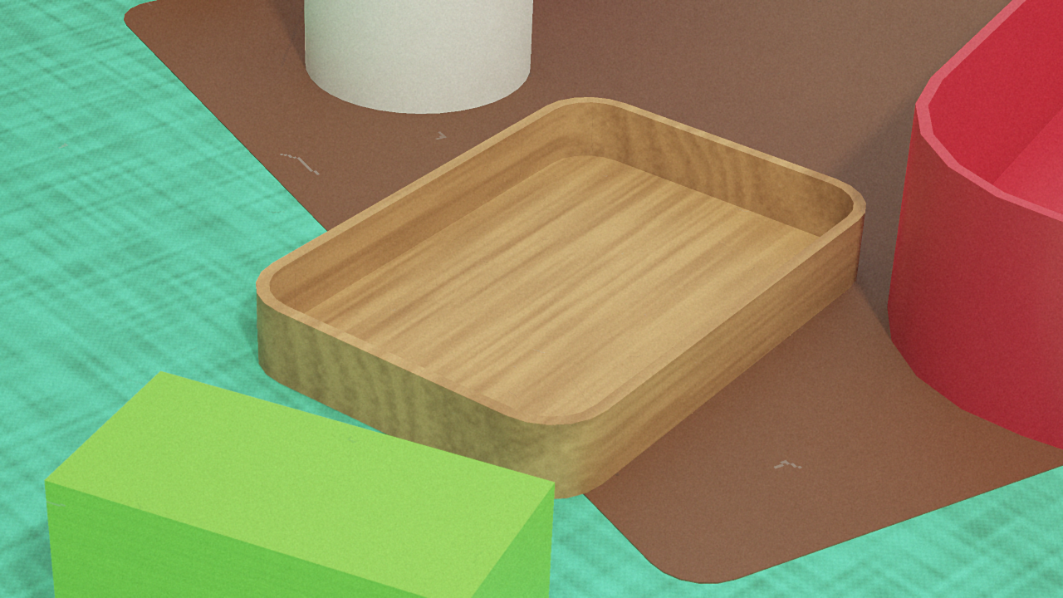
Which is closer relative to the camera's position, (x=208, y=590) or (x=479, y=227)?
(x=208, y=590)

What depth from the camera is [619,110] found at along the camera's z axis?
550 mm

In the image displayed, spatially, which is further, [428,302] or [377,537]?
[428,302]

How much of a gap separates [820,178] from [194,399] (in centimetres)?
18.6

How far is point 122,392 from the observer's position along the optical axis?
46.9 cm

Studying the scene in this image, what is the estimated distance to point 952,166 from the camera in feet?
1.505

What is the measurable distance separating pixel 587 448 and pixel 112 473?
104 millimetres

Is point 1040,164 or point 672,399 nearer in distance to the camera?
point 672,399

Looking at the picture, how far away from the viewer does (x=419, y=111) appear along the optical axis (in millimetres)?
581

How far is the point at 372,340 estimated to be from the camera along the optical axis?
1.586 ft

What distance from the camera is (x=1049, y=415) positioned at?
0.462 m

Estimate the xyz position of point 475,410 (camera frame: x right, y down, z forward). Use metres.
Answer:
(-0.011, 0.022, 0.440)

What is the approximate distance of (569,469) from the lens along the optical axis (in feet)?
1.443

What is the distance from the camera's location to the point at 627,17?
0.637 meters

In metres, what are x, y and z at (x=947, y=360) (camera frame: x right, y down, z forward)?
(0.087, 0.013, 0.475)

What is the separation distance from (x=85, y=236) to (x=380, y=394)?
10.4 cm

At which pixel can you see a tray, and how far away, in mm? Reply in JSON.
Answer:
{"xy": [560, 290], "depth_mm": 504}

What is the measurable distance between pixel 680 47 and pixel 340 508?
11.19 inches
